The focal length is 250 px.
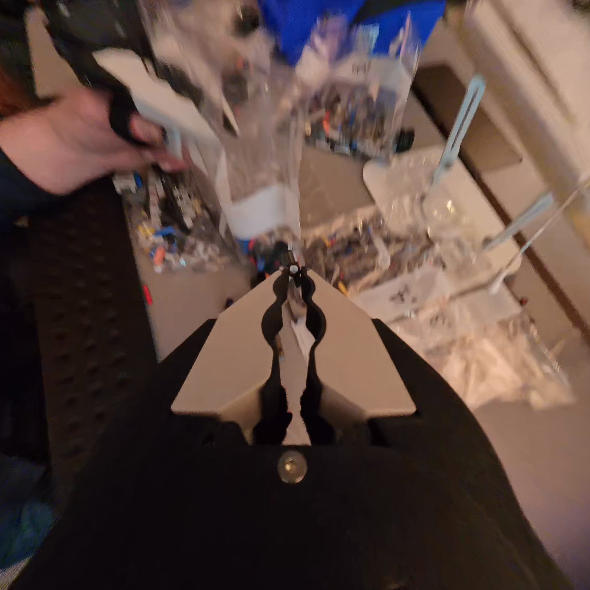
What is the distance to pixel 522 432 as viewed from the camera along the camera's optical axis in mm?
278

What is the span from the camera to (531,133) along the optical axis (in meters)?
0.192

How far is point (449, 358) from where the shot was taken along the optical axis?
11.13 inches

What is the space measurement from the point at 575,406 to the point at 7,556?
0.714m

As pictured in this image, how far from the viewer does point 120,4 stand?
19.8 centimetres

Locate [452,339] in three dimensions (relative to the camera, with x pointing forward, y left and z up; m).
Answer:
(0.288, -0.184, -0.052)

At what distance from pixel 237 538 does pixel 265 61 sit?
555 millimetres

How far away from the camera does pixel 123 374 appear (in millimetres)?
240

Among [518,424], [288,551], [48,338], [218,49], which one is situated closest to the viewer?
[288,551]

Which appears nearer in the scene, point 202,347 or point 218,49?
point 202,347

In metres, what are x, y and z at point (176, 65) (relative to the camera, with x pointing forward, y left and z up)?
(0.192, 0.092, 0.178)

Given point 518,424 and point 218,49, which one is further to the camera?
point 218,49

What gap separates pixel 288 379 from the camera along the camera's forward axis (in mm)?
273

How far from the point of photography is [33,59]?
379 millimetres

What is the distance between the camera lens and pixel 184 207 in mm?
319

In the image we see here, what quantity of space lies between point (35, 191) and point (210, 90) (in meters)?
0.227

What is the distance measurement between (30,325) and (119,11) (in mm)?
406
